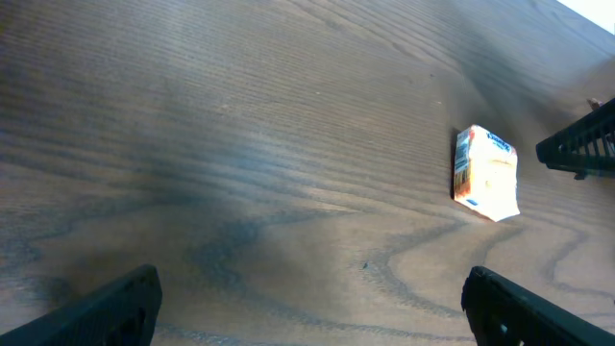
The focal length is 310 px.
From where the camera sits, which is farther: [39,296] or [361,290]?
[361,290]

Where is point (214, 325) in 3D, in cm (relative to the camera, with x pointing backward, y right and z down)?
(-15.5, -4.8, 7.6)

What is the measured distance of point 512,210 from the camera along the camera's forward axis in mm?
270

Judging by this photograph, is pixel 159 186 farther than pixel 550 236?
No

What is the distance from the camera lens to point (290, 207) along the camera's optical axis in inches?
7.85

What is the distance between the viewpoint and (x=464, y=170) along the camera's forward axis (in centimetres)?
26.8

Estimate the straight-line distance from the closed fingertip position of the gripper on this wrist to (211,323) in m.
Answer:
0.087

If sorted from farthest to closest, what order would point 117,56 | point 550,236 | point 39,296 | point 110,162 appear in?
point 550,236 > point 117,56 > point 110,162 > point 39,296

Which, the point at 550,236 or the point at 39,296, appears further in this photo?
the point at 550,236

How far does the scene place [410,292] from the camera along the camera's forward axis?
21.5 cm

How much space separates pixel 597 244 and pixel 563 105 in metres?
0.221

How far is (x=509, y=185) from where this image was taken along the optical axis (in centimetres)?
27.1

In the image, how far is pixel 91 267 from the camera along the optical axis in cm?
14.2

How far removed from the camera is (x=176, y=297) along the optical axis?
152 mm

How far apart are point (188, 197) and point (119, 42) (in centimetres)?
10.7

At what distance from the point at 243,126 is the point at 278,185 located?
0.045 m

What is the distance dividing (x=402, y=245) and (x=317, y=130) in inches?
4.14

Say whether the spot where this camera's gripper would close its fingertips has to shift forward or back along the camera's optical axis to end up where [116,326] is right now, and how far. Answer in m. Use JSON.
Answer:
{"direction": "back", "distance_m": 0.018}

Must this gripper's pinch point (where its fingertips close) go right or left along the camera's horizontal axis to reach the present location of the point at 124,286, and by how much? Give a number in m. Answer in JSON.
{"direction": "left", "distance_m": 0.047}

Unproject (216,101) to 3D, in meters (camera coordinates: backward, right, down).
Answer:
(-0.205, -0.061, -0.047)

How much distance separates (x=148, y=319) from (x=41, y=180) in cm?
10.5

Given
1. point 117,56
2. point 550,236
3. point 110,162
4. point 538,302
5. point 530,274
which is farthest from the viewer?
point 550,236

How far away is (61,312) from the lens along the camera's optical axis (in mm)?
66

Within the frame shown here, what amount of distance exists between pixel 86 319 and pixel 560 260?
388 millimetres

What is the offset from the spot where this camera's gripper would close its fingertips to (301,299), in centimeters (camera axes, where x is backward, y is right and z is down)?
(-8.4, -0.4, 3.9)

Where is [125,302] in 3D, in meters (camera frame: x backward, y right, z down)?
(-0.080, -0.048, 0.033)

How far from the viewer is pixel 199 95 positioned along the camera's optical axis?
200mm
